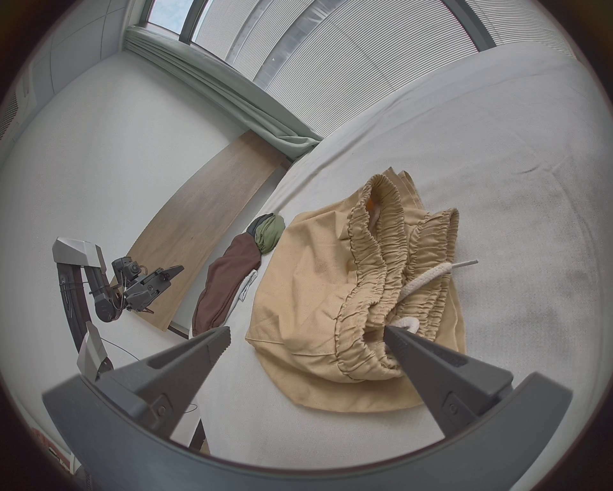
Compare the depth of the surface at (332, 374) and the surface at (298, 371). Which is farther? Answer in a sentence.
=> Of the surface at (332, 374) and the surface at (298, 371), the more remote from the camera is the surface at (298, 371).
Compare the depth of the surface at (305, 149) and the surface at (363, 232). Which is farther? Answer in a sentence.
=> Of the surface at (305, 149) and the surface at (363, 232), the more remote from the camera is the surface at (305, 149).
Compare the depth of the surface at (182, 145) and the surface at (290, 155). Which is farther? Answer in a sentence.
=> Of the surface at (182, 145) and the surface at (290, 155), the more remote from the camera is the surface at (290, 155).
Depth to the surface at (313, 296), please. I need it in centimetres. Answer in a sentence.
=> By my estimate, the surface at (313, 296) is 15.0cm from the camera.
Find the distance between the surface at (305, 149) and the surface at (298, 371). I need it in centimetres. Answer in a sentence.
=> The surface at (305, 149) and the surface at (298, 371) are 128.4cm apart.
